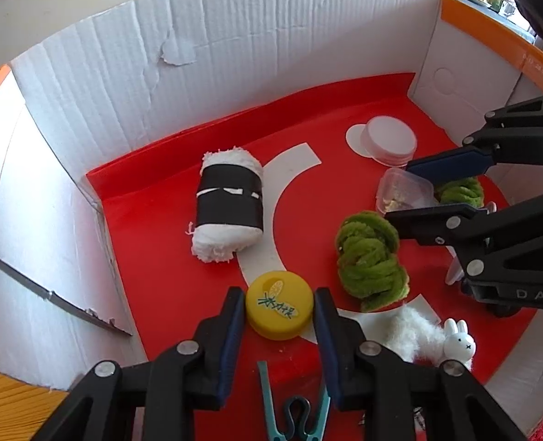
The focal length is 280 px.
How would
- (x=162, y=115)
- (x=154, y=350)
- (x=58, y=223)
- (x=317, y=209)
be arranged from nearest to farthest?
(x=58, y=223)
(x=154, y=350)
(x=162, y=115)
(x=317, y=209)

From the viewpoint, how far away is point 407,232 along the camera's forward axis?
0.135 metres

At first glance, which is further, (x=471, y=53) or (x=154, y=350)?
(x=471, y=53)

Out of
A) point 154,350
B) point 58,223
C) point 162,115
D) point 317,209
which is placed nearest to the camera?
point 58,223

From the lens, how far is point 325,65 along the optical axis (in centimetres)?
16.2

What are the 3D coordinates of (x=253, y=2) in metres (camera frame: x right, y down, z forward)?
(-0.010, -0.110, 0.111)

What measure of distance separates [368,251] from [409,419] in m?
0.076

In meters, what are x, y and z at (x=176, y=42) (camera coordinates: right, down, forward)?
(-0.046, -0.085, 0.110)

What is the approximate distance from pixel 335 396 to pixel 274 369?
0.162ft

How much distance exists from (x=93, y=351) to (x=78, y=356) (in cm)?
1.3

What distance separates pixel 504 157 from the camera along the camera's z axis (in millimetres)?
114

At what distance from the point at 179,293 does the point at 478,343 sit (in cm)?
16.0

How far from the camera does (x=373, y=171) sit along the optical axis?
0.173 meters

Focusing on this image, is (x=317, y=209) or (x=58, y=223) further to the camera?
(x=317, y=209)

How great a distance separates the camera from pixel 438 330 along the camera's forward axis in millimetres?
104

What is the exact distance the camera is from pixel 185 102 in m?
0.138

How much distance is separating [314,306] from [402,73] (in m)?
0.196

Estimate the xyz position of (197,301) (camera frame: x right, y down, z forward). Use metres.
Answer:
(-0.035, 0.039, 0.128)

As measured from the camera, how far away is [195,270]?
0.136 metres

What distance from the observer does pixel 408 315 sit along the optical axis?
111mm

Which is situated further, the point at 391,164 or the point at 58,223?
the point at 391,164

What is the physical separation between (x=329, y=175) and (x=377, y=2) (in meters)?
0.124

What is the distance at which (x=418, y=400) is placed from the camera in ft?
0.197
